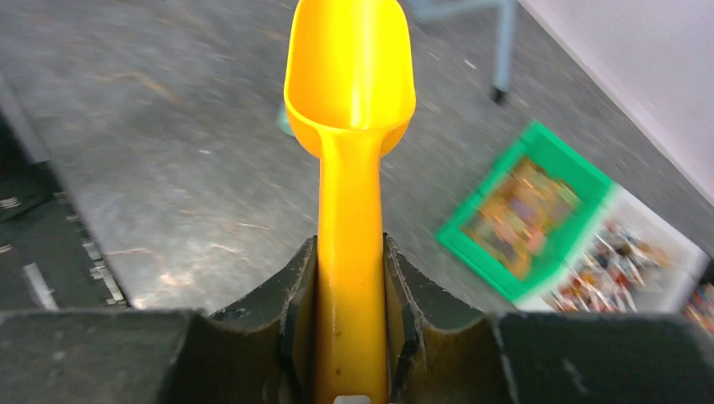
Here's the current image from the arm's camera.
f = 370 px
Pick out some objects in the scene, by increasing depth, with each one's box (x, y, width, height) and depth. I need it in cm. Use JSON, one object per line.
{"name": "teal plastic object", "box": [437, 122, 177, 179], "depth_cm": 44.3}
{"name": "teal plastic object", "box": [276, 104, 19, 33], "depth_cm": 47.4}

